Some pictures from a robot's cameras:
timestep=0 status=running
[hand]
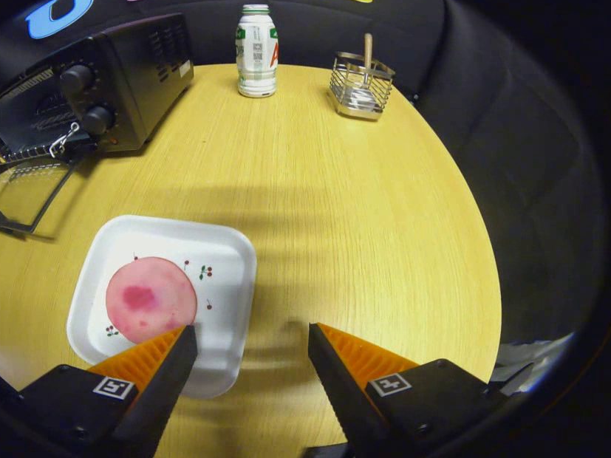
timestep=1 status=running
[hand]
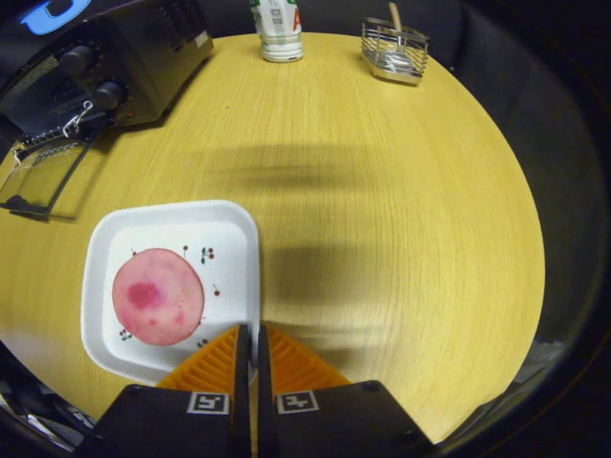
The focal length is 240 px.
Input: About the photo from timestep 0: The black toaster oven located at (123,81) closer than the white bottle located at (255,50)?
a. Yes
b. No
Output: a
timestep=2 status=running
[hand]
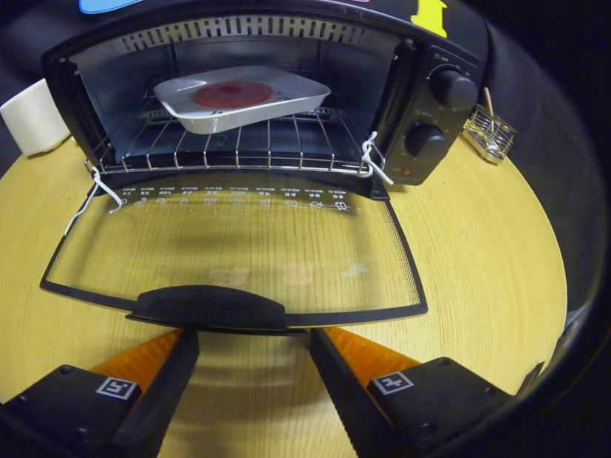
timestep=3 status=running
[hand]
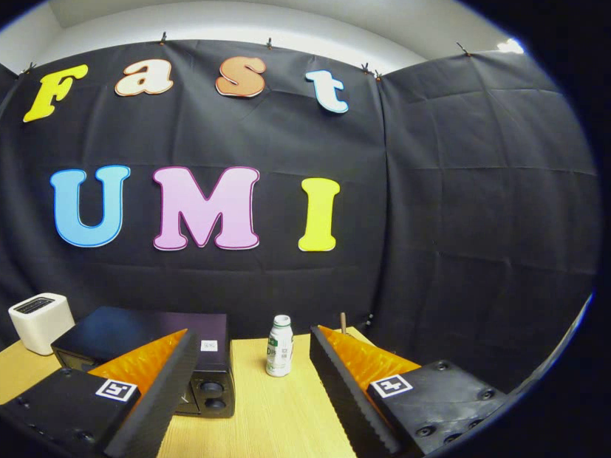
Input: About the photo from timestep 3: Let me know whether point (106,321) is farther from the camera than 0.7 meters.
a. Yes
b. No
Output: b
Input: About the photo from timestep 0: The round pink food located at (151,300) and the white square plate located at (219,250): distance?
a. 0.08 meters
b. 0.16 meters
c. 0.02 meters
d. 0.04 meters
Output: a
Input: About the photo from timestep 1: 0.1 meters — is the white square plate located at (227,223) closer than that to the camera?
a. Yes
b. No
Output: b
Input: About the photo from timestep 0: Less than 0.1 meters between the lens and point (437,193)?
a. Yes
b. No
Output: b
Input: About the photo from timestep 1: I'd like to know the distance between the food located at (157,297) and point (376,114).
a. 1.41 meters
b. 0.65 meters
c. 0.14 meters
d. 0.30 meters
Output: d
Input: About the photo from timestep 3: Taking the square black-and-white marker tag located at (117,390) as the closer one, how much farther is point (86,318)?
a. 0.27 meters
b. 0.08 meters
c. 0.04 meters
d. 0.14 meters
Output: a
